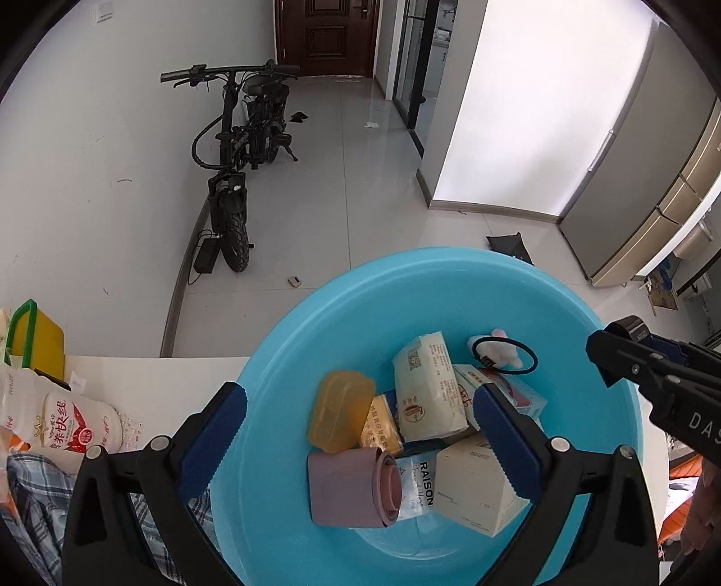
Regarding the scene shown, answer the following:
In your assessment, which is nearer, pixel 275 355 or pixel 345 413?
pixel 275 355

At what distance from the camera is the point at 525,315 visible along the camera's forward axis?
7.51 inches

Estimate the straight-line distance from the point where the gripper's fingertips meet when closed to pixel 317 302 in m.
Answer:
0.049

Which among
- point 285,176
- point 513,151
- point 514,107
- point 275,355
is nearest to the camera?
point 275,355

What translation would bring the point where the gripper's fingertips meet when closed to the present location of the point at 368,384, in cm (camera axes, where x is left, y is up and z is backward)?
(-0.6, -2.3, -6.6)

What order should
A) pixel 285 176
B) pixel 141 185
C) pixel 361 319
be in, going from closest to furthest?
pixel 361 319, pixel 141 185, pixel 285 176

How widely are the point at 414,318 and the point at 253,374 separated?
4.49 inches

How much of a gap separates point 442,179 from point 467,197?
0.707 feet

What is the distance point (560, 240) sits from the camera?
142.1 cm

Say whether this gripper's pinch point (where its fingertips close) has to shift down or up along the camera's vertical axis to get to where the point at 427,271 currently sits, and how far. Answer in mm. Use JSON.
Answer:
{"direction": "up", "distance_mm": 57}

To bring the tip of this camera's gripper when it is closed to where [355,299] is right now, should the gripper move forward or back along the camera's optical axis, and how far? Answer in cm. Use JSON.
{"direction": "forward", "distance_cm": 3.0}

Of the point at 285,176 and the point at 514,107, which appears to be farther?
the point at 285,176

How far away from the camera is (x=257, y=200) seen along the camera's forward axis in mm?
1391

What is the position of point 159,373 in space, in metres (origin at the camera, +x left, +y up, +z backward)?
(0.217, -0.074, -0.235)

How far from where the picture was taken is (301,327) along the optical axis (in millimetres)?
147

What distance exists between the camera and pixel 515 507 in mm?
129

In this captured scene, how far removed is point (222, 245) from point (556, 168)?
5.795 ft

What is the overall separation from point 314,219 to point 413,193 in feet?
1.958

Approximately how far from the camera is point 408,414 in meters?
0.190

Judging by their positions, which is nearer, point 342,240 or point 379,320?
point 379,320

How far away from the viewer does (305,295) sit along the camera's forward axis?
1.118 metres

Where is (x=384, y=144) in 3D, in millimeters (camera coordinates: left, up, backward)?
(-174, 1166, -1760)

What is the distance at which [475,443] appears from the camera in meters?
0.171

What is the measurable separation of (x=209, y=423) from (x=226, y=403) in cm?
1.4

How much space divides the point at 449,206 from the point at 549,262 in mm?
672

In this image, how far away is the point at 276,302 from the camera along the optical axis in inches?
43.15

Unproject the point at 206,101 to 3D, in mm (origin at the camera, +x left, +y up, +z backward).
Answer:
(881, 1170, -1080)
